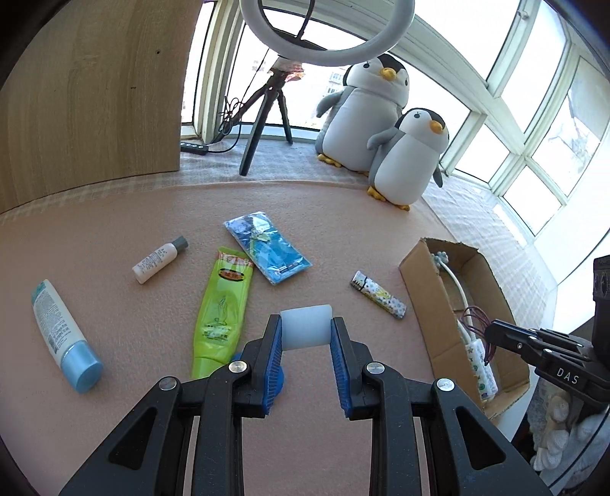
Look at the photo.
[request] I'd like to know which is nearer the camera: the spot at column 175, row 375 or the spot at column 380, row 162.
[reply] spot at column 175, row 375
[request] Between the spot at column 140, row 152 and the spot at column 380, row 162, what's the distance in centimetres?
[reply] 43.1
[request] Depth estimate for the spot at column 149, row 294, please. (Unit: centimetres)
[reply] 20.2
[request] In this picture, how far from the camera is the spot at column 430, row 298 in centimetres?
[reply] 26.4
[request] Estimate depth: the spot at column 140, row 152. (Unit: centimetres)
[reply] 27.7
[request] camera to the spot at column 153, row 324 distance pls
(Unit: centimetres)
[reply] 18.6
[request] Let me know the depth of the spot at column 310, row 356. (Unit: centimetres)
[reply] 21.8
